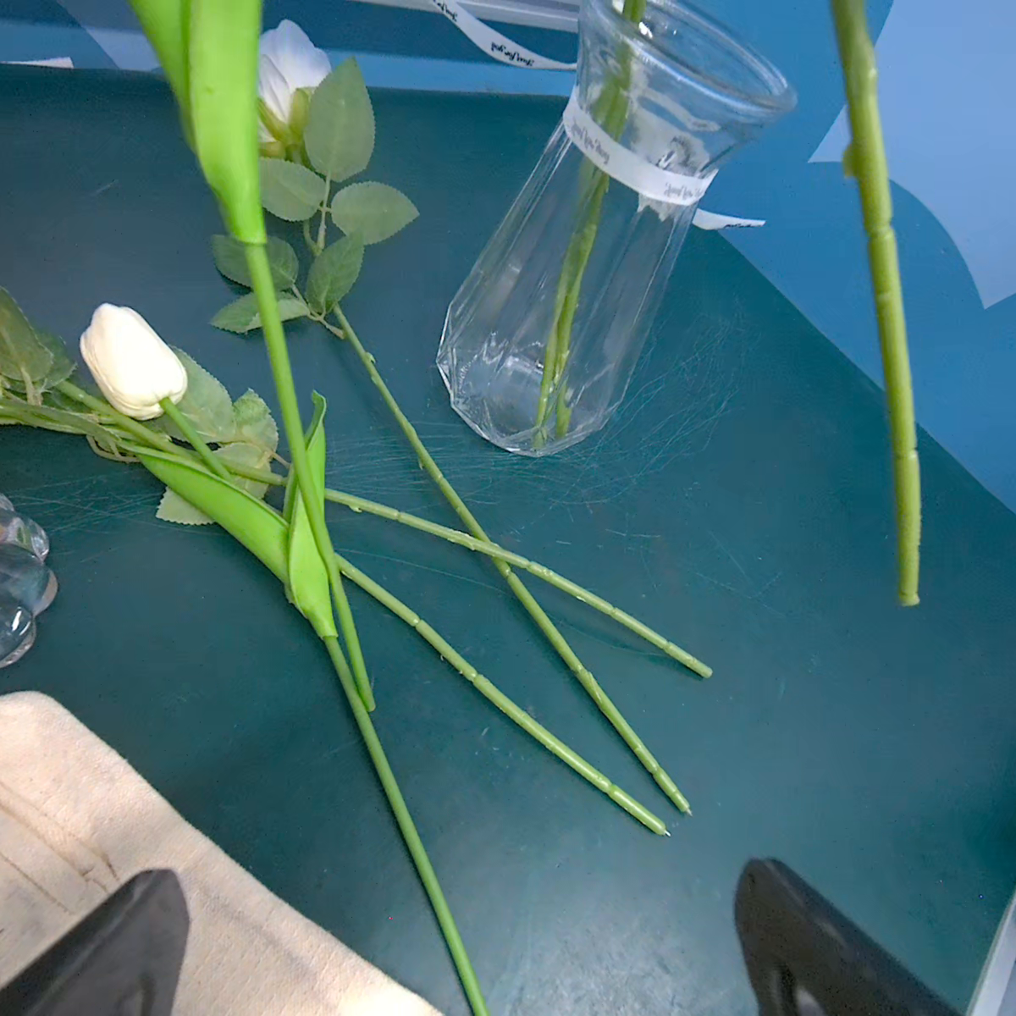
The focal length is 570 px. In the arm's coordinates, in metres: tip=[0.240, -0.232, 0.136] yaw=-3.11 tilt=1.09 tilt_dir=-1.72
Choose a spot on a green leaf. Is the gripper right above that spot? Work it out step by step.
Green leaf: at (375, 209)
Where the gripper would land: (348, 907)
Gap right in the picture ≈ -0.026 m (as if seen from straight overhead; perspective puts the point's pixel right of the landing spot)
Gap up in the picture ≈ 0.347 m
Picture right, in the arm's axes = (cos(yaw), sin(yaw)) = (cos(-3.11), sin(-3.11)) = (-1.000, -0.032)
Picture up, in the arm's axes = (-sin(yaw), cos(yaw)) = (0.032, -1.000)
Move = gap right * picture right + gap up * picture up = -0.026 * (-1.000, -0.032) + 0.347 * (0.032, -1.000) = (0.037, -0.346) m
Target = tip + move = (0.240, -0.232) + (0.037, -0.346) = (0.277, -0.578) m
Length of the move = sqrt(0.037^2 + (-0.346)^2) = 0.348 m
Lined up (within 0.02 m)? 0.348 >= 0.02, so no
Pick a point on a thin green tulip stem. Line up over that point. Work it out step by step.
Thin green tulip stem: at (335, 654)
Where the gripper would land: (348, 907)
Gap right in the picture ≈ -0.015 m
Gap up in the picture ≈ 0.082 m
Picture right, in the arm's axes = (cos(yaw), sin(yaw)) = (cos(-3.11), sin(-3.11)) = (-1.000, -0.032)
Picture up, in the arm's axes = (-sin(yaw), cos(yaw)) = (0.032, -1.000)
Move = gap right * picture right + gap up * picture up = -0.015 * (-1.000, -0.032) + 0.082 * (0.032, -1.000) = (0.018, -0.082) m
Target = tip + move = (0.240, -0.232) + (0.018, -0.082) = (0.258, -0.314) m
Length of the move = sqrt(0.018^2 + (-0.082)^2) = 0.084 m
Lined up to begin with (within 0.02 m)? 0.084 >= 0.02, so no
